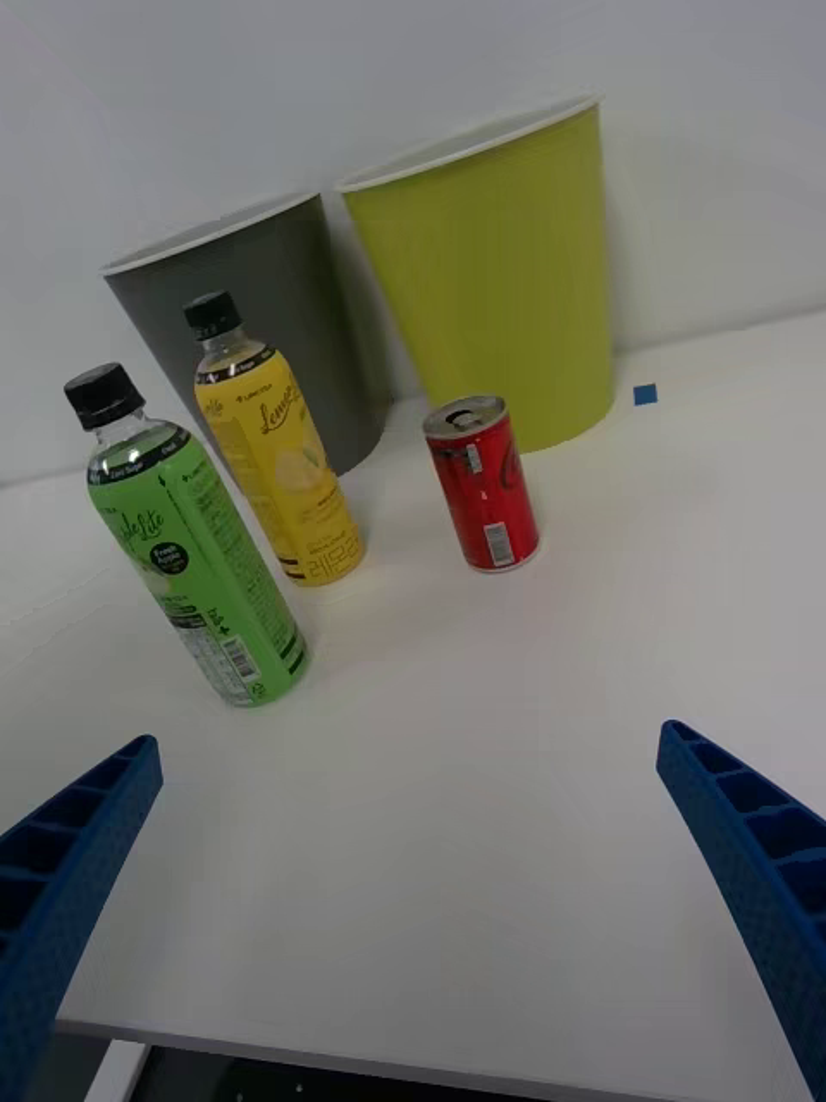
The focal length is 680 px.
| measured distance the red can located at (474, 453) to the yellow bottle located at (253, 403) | 14.1 centimetres |
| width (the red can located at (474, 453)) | 4.8 centimetres |
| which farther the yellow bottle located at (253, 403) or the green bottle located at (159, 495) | the yellow bottle |
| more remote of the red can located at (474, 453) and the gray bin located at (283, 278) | the gray bin |
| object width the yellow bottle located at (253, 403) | 6.3 centimetres |
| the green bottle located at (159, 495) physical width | 6.0 centimetres |
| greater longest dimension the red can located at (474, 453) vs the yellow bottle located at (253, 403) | the yellow bottle |
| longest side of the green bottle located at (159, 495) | 20.7 centimetres |
